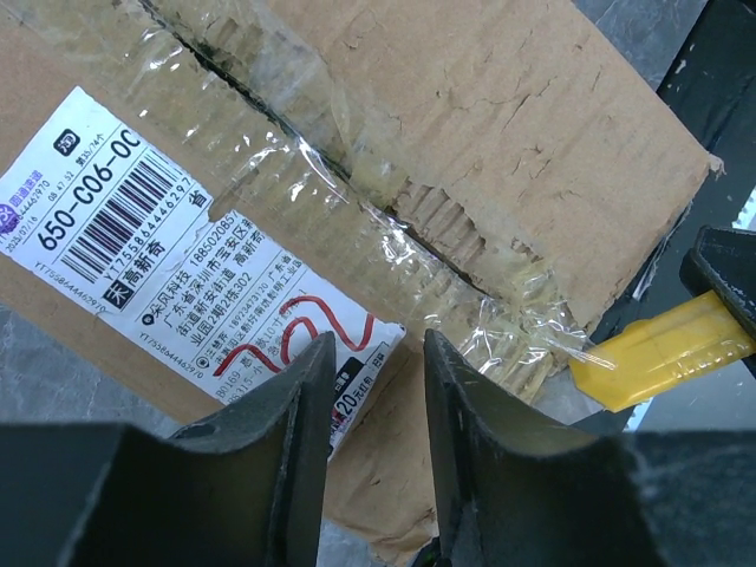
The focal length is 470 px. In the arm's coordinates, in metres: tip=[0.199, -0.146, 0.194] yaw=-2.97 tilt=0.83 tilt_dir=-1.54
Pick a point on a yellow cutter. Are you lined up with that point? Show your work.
Yellow cutter: at (676, 347)
Going straight down, the gripper lands at: (379, 343)
Error right in the image ≈ 0.096 m
Error up in the image ≈ -0.002 m
Image right, in the arm's axes = (cos(yaw), sin(yaw)) = (cos(-2.97), sin(-2.97)) = (-0.985, -0.171)
Image up, in the arm's axes = (-sin(yaw), cos(yaw)) = (0.171, -0.985)
Move = error right × image right + error up × image up = 0.096 × (-0.985, -0.171) + (-0.002) × (0.171, -0.985) = (-0.095, -0.014) m
Goal = tip + move = (0.199, -0.146) + (-0.095, -0.014) = (0.104, -0.160) m
Length of the move = √((-0.095)² + (-0.014)²) = 0.096 m
Lined up (within 0.02 m)? 0.096 ≥ 0.02, so no
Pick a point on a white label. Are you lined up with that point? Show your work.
White label: at (103, 217)
Going straight down, the gripper lands at: (379, 343)
Error right in the image ≈ -0.080 m
Error up in the image ≈ 0.039 m
Image right, in the arm's axes = (cos(yaw), sin(yaw)) = (cos(-2.97), sin(-2.97)) = (-0.985, -0.171)
Image up, in the arm's axes = (-sin(yaw), cos(yaw)) = (0.171, -0.985)
Move = error right × image right + error up × image up = -0.080 × (-0.985, -0.171) + 0.039 × (0.171, -0.985) = (0.085, -0.025) m
Goal = tip + move = (0.199, -0.146) + (0.085, -0.025) = (0.284, -0.171) m
Length of the move = √(0.085² + (-0.025)²) = 0.089 m
Lined up (within 0.02 m)? 0.089 ≥ 0.02, so no
